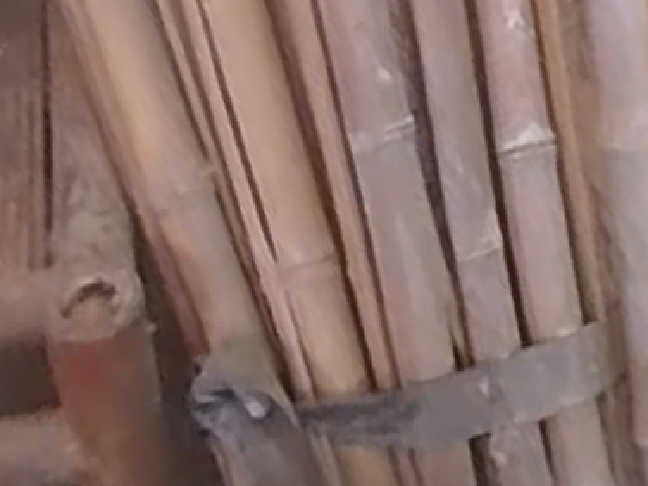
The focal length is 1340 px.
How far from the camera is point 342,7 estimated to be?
737 mm

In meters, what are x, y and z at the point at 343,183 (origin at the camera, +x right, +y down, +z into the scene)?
(0.011, -0.035, 0.775)

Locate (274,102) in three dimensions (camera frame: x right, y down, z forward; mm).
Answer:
(-29, -83, 783)

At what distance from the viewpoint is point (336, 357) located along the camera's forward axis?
2.665 feet

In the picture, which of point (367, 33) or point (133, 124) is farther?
point (133, 124)

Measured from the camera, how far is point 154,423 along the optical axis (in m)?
0.860

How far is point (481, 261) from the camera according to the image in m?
0.801

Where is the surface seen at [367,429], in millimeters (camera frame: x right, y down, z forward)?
(27, 113, 809)

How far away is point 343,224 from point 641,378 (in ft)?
0.665

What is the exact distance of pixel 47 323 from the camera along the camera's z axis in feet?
2.609

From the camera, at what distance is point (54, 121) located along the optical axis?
0.931m

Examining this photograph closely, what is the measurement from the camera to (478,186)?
2.609ft

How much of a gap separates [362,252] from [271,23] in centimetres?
14.4

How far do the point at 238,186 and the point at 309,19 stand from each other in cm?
11.6

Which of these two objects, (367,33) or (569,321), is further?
(569,321)

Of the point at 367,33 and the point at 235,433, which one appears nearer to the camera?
the point at 367,33

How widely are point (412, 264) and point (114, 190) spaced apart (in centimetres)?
21.1

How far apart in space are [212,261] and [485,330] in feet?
0.560

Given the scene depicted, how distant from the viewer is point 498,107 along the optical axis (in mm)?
798

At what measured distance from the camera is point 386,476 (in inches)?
31.85

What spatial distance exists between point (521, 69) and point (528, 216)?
0.089 metres
